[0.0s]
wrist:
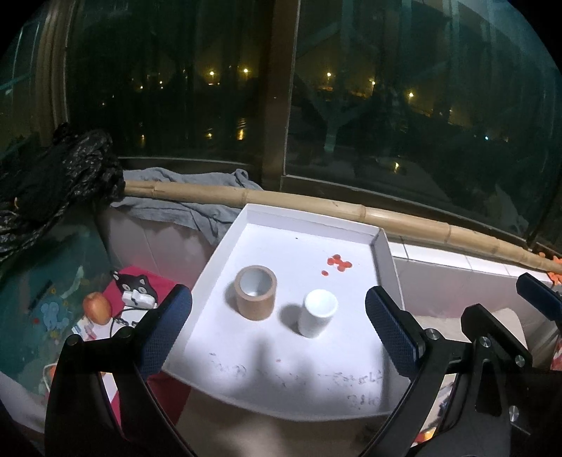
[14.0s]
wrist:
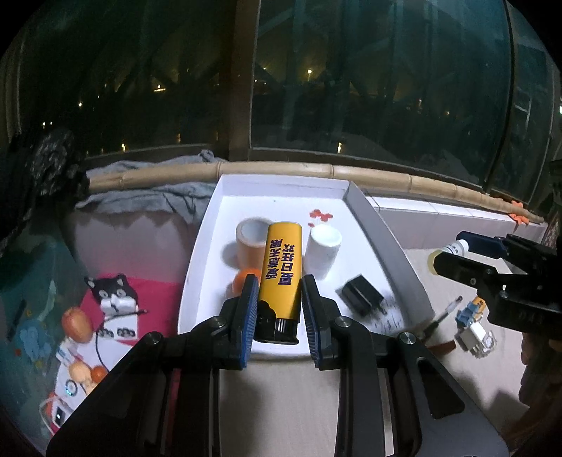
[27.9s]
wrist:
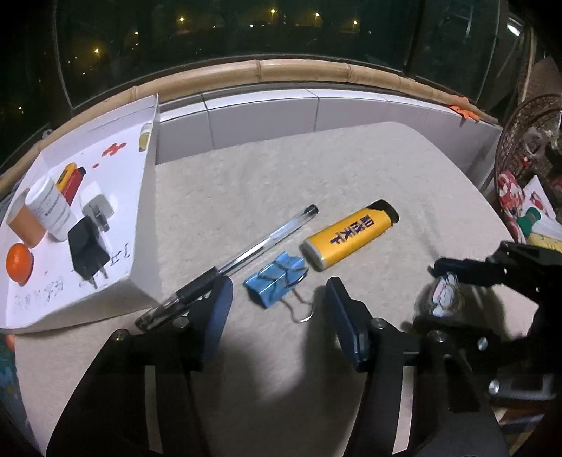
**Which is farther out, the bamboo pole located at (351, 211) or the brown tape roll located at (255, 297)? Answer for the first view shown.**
The bamboo pole.

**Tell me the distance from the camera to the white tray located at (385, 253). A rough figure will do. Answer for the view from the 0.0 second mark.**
0.32 m.

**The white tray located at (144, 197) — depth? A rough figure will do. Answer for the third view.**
0.13 m.

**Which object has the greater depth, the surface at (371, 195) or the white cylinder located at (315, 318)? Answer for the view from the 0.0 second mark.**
The surface at (371, 195).

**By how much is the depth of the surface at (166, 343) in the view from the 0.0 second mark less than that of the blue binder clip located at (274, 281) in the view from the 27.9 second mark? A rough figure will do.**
0.04 m.

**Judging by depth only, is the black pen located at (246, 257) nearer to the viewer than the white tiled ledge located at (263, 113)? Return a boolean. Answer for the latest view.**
True

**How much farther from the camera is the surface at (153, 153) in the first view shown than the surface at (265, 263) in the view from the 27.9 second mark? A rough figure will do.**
0.38 m.

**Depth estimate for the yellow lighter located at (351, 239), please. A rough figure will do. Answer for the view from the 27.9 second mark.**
0.14 m.

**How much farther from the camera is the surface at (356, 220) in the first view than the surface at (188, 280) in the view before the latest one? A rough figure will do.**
0.18 m.

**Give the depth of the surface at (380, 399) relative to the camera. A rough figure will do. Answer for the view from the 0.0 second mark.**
0.17 m.

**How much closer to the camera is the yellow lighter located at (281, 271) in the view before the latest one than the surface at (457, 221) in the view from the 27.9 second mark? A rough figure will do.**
0.04 m.

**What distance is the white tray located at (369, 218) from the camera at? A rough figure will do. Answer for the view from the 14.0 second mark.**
0.34 m.

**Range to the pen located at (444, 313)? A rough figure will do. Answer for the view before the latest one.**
0.21 m.

